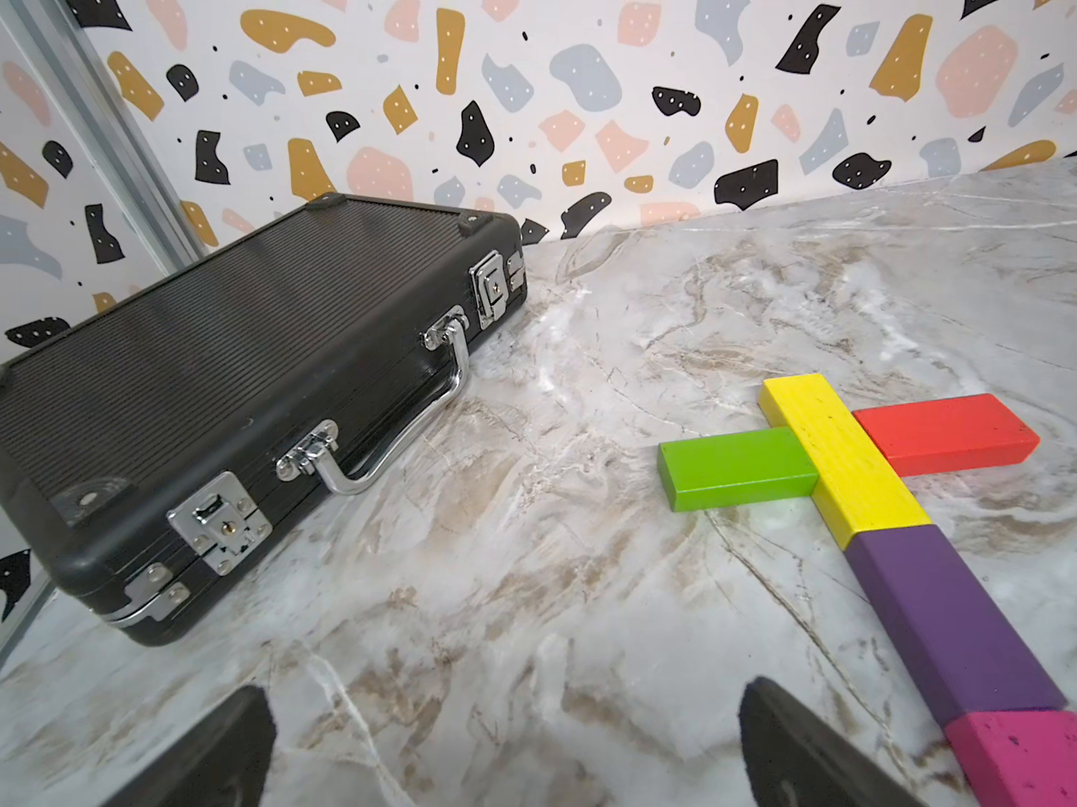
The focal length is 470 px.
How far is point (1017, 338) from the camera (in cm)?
25.6
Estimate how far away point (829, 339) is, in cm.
27.8
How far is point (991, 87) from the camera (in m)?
0.39
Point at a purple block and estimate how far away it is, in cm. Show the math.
Location: (970, 661)
Opposite edges: (904, 661), (990, 598)
Size in pixels = √((990 − 904)² + (661 − 598)²) = 107 px
Physical size ≈ 3.4 cm
Depth = focal length × physical size ÷ size in pixels = 470 × 3.4 ÷ 107 = 14.9 cm
